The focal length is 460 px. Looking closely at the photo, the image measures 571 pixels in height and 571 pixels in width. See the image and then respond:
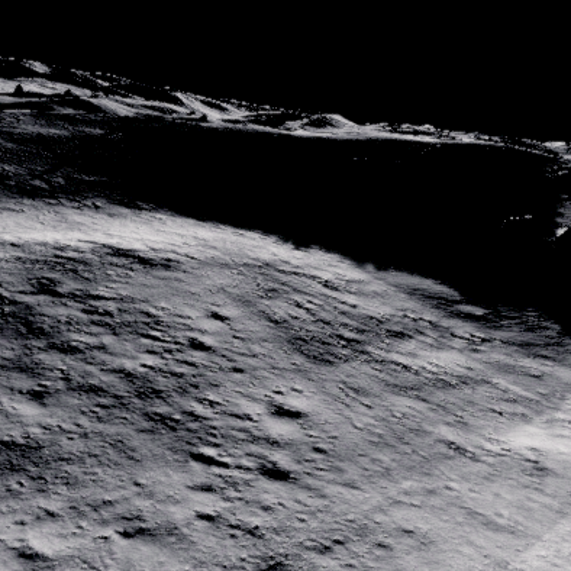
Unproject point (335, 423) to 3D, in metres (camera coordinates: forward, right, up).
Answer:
(16.24, 1.83, -5.03)

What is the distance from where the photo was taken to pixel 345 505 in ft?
41.7

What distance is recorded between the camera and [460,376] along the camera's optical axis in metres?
20.6

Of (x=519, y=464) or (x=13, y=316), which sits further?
(x=13, y=316)

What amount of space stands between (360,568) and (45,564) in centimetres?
718

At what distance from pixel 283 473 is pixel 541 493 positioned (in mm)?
8237

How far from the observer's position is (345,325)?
24147 mm

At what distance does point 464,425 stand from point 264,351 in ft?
29.2

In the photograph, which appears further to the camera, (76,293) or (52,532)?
(76,293)

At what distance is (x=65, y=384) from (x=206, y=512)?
781 centimetres

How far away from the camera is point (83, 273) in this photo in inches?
1034

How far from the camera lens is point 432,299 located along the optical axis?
29.8m

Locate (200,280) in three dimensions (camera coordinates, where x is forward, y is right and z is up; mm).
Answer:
(27061, -4714, 168)

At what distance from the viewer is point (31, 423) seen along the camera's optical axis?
14881 millimetres

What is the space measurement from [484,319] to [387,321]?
6.57 metres

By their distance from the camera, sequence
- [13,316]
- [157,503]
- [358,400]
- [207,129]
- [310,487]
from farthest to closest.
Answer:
[207,129], [13,316], [358,400], [310,487], [157,503]

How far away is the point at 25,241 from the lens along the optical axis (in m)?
31.1

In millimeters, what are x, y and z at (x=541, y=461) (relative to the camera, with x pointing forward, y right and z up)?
(15049, 8976, -6185)

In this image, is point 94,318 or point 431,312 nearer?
point 94,318

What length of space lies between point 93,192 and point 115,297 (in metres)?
25.8

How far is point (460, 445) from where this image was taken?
15915 millimetres

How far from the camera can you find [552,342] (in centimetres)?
2395

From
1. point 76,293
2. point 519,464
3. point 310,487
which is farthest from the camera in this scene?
point 76,293
